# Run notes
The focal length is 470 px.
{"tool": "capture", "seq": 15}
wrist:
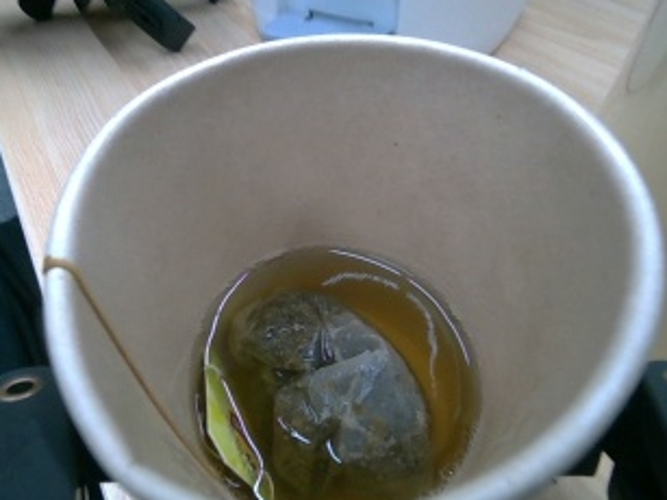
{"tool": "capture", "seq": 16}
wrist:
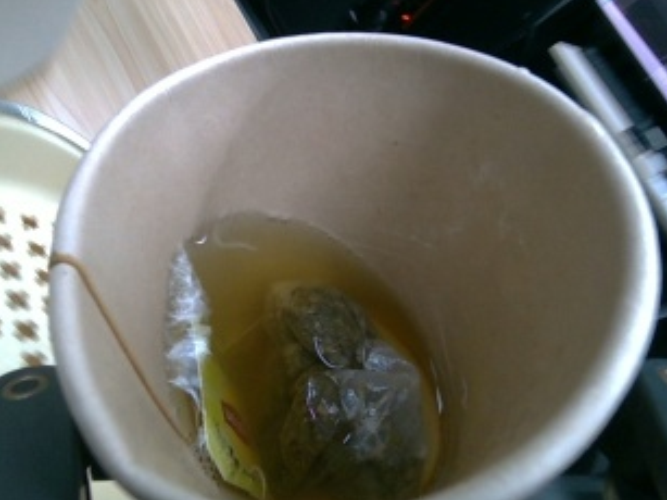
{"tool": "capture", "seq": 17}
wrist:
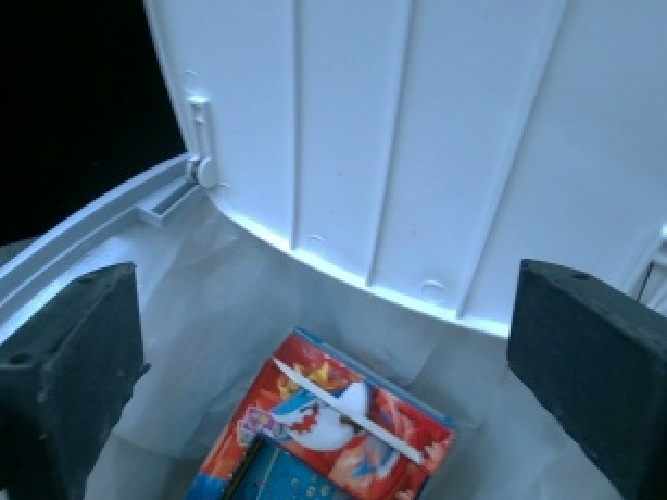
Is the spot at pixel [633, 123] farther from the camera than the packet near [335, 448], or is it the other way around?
It's the packet near [335, 448].
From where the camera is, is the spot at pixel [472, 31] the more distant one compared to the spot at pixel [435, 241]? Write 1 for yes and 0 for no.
0
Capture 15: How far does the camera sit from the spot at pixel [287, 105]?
About 10.7 cm.
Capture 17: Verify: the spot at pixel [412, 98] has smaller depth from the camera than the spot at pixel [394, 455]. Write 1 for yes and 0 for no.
1
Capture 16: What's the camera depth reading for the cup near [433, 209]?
11.9 cm or so.
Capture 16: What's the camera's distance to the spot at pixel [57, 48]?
Somewhere near 32.7 cm.
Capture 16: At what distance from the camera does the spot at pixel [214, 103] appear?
I'd estimate 9.6 cm.
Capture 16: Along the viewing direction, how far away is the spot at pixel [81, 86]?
32.9 cm.
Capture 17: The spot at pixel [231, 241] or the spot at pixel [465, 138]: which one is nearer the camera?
The closer one is the spot at pixel [465, 138].
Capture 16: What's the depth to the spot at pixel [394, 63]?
I'd estimate 9.9 cm.
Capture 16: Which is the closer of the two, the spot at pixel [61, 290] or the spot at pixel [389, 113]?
The spot at pixel [61, 290] is in front.
